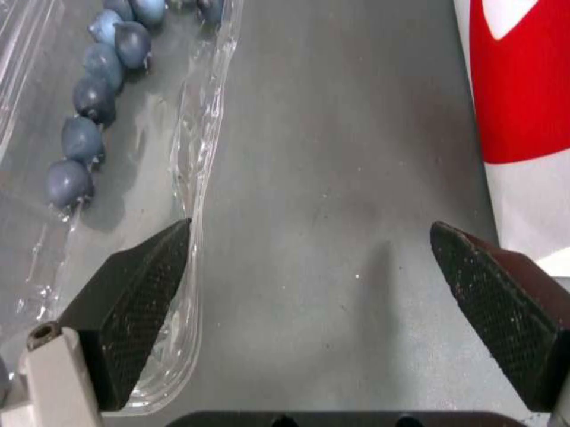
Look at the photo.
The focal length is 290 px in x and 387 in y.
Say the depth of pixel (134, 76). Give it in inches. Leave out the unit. 6.8
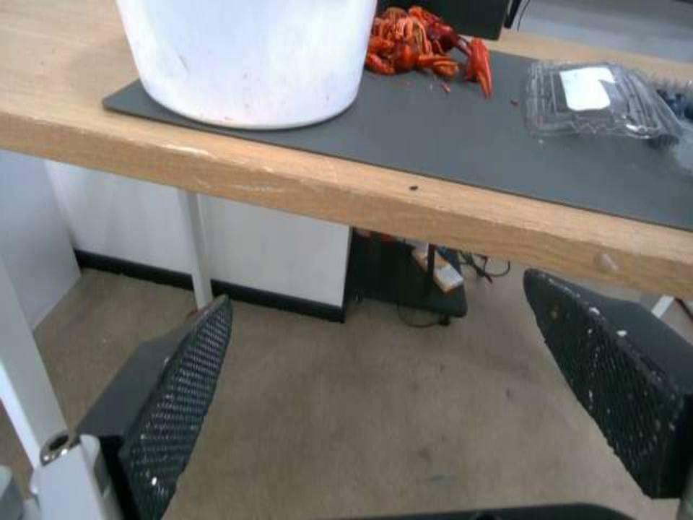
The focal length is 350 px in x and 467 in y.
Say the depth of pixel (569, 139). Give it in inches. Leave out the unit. 12.6
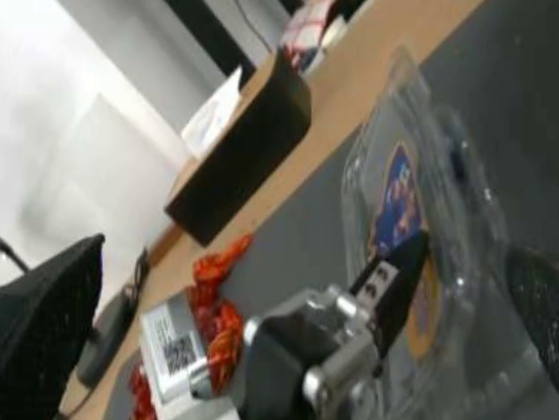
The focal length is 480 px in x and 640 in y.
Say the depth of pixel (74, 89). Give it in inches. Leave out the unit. 32.3
